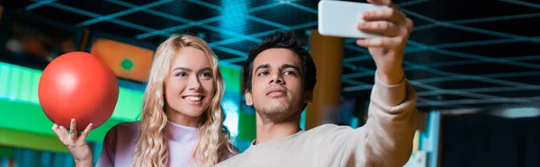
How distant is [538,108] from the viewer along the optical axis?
10.2 metres

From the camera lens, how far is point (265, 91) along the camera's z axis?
224 cm

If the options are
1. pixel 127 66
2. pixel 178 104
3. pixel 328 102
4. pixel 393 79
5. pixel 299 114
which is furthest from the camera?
pixel 127 66

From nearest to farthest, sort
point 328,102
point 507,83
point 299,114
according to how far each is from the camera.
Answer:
point 299,114
point 328,102
point 507,83

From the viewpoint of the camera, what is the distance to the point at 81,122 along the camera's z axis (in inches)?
111

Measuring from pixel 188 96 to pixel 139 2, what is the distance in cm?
355

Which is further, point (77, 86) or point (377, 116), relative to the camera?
point (77, 86)

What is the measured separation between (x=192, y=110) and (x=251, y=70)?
1.34 feet

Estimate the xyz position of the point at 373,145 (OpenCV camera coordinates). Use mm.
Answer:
(233, 139, 1726)

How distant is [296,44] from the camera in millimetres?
2426

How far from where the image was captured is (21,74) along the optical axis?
666 cm

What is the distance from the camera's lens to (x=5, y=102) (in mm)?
6484

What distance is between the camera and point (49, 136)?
22.3ft

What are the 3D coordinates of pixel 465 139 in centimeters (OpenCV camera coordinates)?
(287, 82, 1120)

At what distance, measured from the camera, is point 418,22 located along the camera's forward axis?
634 centimetres

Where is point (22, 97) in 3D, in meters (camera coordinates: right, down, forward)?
(-2.14, 0.12, 6.59)

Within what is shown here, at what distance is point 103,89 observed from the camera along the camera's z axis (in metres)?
2.86

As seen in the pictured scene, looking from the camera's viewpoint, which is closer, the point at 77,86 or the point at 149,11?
the point at 77,86

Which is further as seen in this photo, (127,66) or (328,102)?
(127,66)

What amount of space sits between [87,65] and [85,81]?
86 millimetres

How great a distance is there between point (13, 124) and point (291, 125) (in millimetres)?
4842

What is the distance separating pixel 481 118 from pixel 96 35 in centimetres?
591

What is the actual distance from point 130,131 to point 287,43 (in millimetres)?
830
